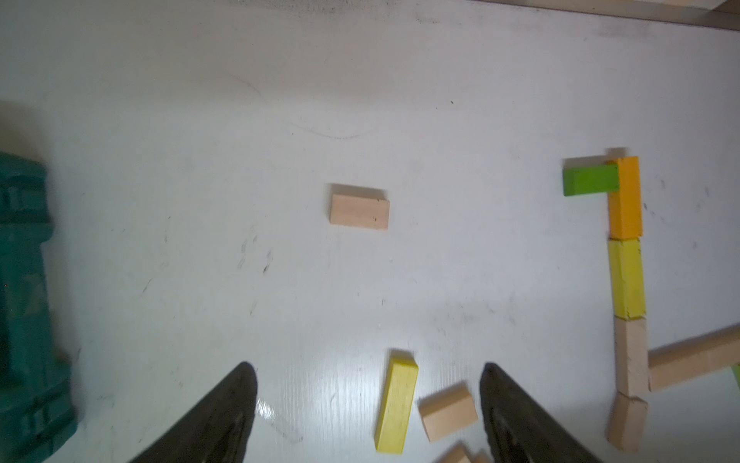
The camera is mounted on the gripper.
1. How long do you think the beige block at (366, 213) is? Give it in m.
Around 0.058 metres long.
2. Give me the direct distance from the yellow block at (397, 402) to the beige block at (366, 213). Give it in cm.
Close to 18.6 centimetres.
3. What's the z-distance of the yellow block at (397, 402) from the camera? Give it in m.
Roughly 0.266 metres from the viewpoint.
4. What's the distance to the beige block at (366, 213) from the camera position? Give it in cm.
It's about 25.5 centimetres away.
